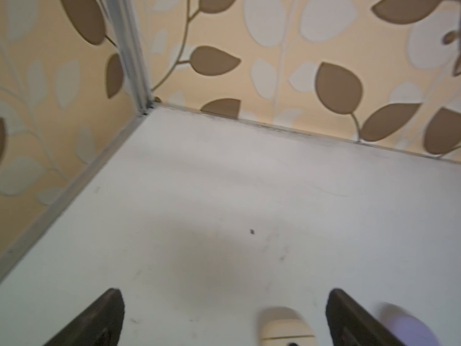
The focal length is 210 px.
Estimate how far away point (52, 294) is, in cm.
23.3
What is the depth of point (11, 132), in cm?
28.1
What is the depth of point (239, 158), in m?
0.39
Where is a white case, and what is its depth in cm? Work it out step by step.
Location: (286, 338)
Endpoints: (258, 342), (316, 341)
Apparent span = √((316 − 258)² + (342 − 341)²) = 58 px
Actual span ≈ 5.5 cm
Depth = focal length × actual span ÷ apparent span = 210 × 5.5 ÷ 58 = 19.9 cm
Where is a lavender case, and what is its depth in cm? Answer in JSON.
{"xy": [409, 334], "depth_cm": 20.7}
